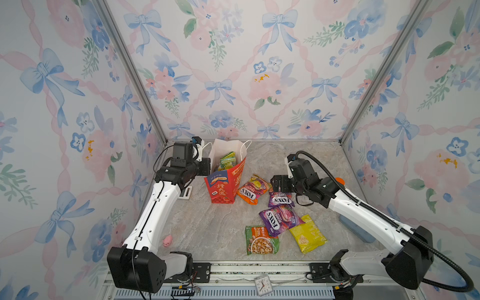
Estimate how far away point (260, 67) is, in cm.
91.5
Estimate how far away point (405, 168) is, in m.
0.789
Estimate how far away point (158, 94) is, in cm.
101.1
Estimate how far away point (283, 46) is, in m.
0.843
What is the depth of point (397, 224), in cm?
43.9
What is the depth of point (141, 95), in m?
0.973
